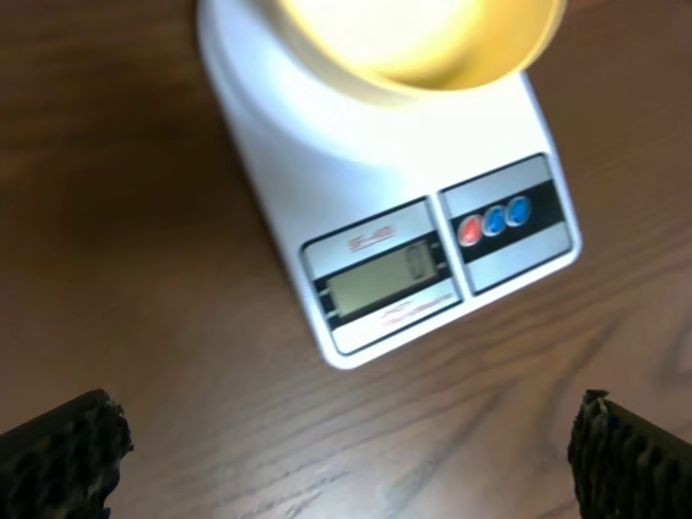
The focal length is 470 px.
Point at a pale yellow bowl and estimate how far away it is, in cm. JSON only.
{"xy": [395, 48], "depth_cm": 20.9}
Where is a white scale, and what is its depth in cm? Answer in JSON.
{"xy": [414, 196], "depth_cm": 22.2}
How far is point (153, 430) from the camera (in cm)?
20.5
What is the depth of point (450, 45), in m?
0.21
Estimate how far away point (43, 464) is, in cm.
7.2
